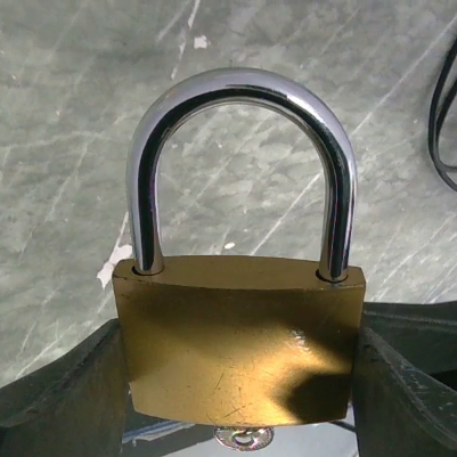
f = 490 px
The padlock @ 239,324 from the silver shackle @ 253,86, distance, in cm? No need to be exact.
The distance is about 6cm.
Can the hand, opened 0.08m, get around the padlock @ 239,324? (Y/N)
Y.
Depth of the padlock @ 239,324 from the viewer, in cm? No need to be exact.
13cm from the camera.
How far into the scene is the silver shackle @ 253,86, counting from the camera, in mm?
The camera is 102mm from the silver shackle @ 253,86.
